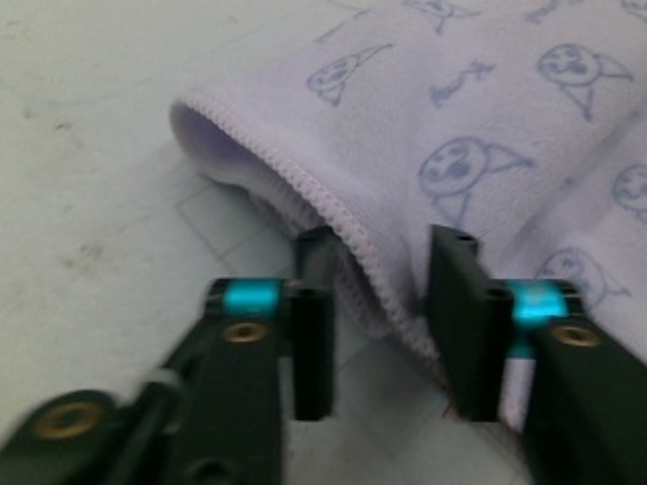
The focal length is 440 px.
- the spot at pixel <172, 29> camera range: 18.4 cm
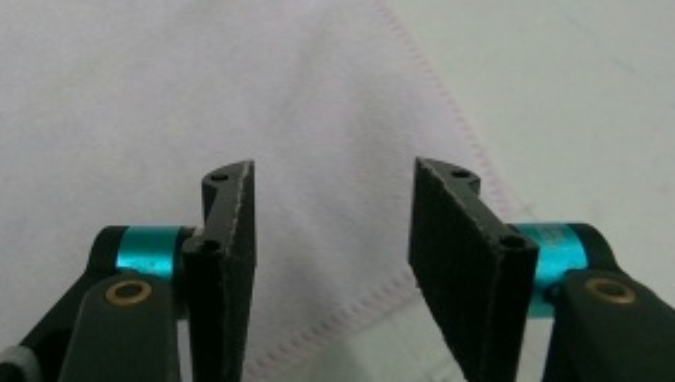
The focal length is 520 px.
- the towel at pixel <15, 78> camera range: 14.2 cm
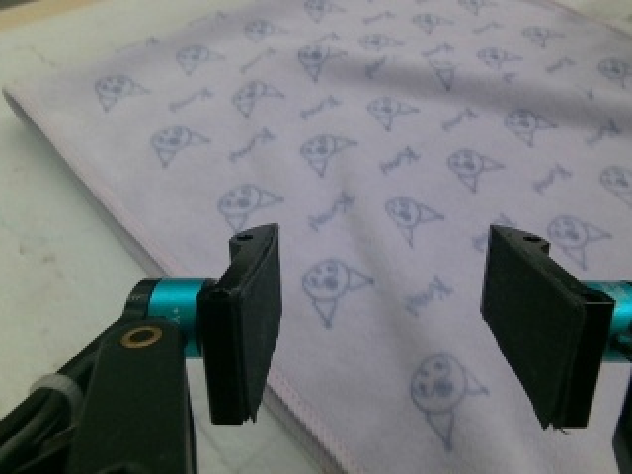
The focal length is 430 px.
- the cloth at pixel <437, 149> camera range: 23.6 cm
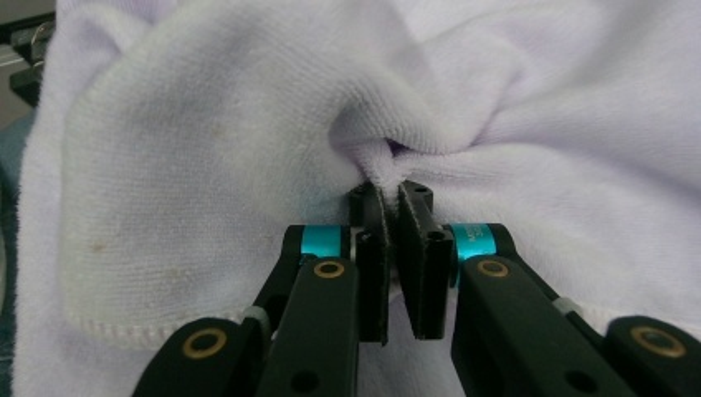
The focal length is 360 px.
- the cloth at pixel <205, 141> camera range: 9.4 cm
